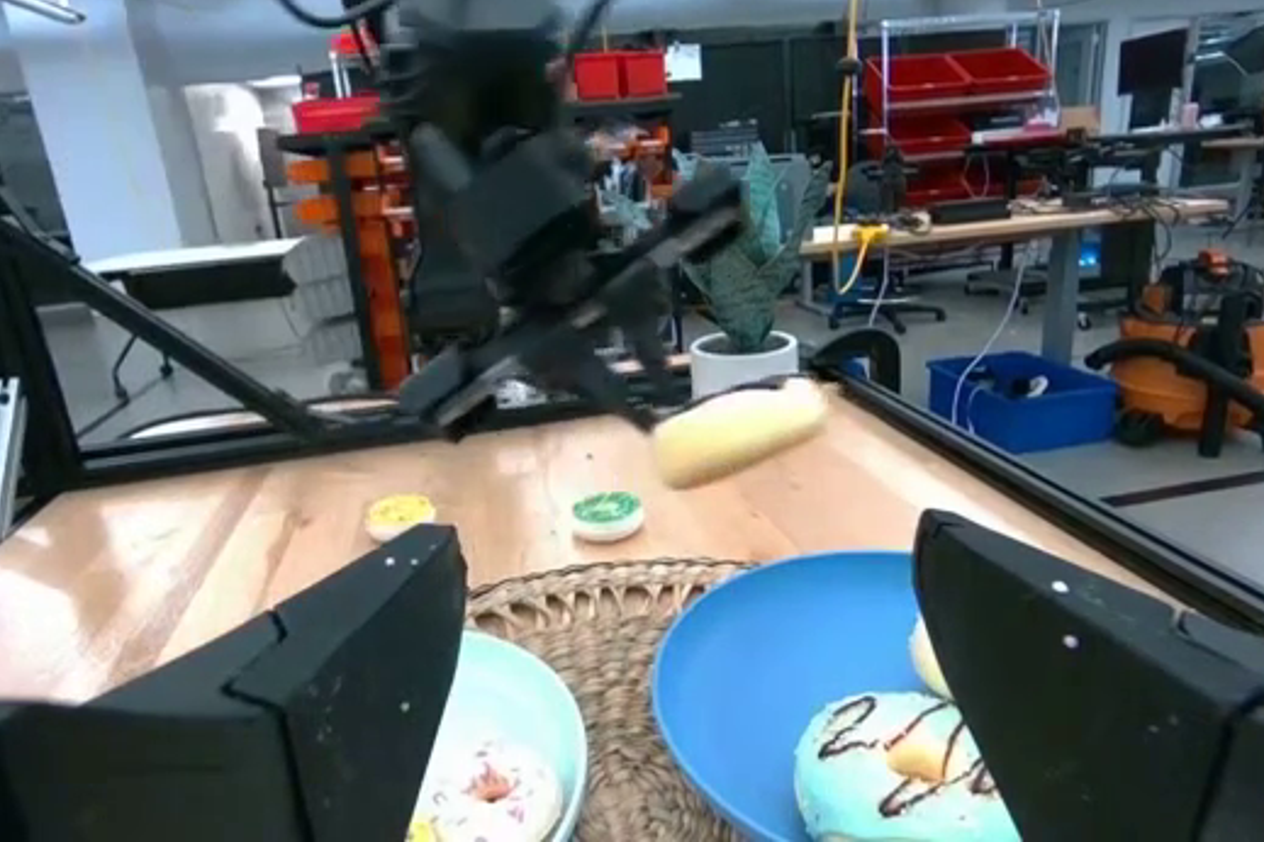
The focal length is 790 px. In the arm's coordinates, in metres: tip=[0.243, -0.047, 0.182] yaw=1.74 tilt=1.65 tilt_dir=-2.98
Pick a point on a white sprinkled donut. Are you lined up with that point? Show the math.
White sprinkled donut: at (493, 796)
Spot straight below the gripper: below the image
Gap right in the image ≈ -0.072 m
Gap up in the image ≈ 0.133 m
Image right, in the arm's axes = (cos(yaw), sin(yaw)) = (cos(1.74), sin(1.74)) = (-0.168, 0.986)
Image up, in the arm's axes = (-sin(yaw), cos(yaw)) = (-0.986, -0.168)
Move = gap right × image right + gap up × image up = -0.072 × (-0.168, 0.986) + 0.133 × (-0.986, -0.168) = (-0.119, -0.093) m
New position = tip + move = (0.243, -0.047) + (-0.119, -0.093) = (0.124, -0.140) m
Length of the move = √((-0.119)² + (-0.093)²) = 0.151 m
Lined up (within 0.02 m)? 0.151 ≥ 0.02, so no
